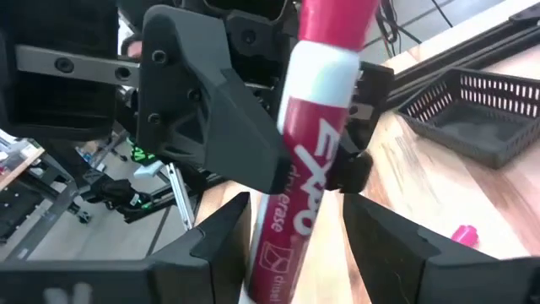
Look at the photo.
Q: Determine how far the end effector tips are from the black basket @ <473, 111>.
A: About 41.3 centimeters.
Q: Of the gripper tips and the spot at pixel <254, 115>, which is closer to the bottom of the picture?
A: The gripper tips.
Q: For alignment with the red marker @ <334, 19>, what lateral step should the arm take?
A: Right: 0.4 centimeters.
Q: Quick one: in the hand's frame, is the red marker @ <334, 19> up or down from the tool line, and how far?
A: Up: 6.2 centimeters.
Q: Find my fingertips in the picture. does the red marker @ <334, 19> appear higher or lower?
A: Higher.
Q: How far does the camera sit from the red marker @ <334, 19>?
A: About 6.1 centimeters.
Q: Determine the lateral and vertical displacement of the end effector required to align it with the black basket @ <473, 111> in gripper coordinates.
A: Right: 28.5 centimeters / down: 2.6 centimeters.
